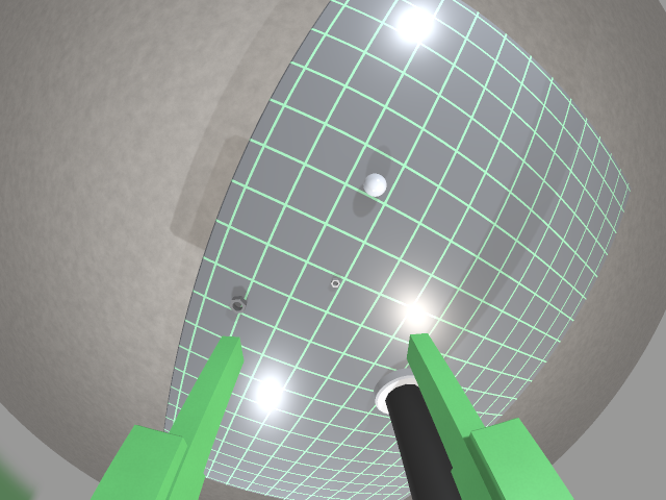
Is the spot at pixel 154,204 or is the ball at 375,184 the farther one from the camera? spot at pixel 154,204
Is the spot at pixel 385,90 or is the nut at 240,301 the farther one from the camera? nut at 240,301
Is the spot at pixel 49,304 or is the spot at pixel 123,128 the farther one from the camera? spot at pixel 49,304
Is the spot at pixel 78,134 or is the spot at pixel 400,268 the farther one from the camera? spot at pixel 78,134
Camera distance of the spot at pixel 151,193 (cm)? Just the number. 103.7
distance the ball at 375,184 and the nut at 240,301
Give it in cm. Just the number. 21.0
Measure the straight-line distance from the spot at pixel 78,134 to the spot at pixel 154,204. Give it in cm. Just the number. 64.0
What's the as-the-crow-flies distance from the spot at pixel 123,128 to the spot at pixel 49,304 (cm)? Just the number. 131.6
